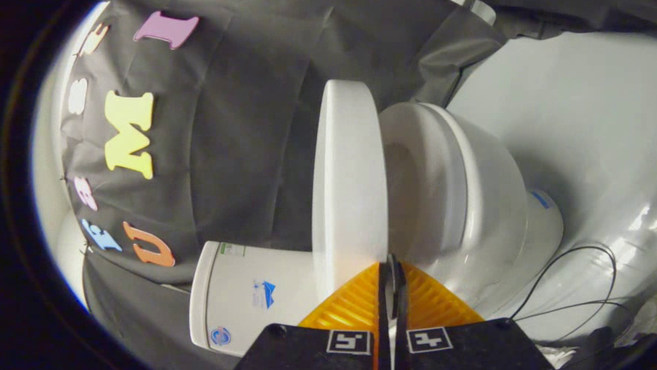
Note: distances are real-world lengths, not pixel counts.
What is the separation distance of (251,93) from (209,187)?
1.592 feet

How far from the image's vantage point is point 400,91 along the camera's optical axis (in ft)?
2.728

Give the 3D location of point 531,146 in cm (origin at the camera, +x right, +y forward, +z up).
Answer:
(47.0, 40.2, 9.9)

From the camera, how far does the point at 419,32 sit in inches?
25.18

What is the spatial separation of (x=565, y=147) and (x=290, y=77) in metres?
0.900

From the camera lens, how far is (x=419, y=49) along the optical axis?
0.696 metres

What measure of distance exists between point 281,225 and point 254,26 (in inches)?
39.37

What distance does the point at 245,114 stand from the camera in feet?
2.793

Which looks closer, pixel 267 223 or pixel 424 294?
pixel 424 294

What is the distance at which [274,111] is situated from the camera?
866 mm

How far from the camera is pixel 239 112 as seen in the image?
844 millimetres

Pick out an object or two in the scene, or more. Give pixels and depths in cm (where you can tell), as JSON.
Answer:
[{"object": "white floor", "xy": [610, 144]}, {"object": "seat", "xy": [426, 173]}, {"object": "tank", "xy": [242, 295], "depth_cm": 46.8}]

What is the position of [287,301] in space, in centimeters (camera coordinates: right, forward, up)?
(-11.1, 48.3, -30.5)

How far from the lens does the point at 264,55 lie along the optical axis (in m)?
0.740

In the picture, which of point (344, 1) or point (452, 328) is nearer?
point (452, 328)

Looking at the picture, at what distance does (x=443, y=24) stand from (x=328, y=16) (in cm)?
42.3

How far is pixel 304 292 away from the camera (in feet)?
1.704

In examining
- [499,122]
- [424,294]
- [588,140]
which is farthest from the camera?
[499,122]
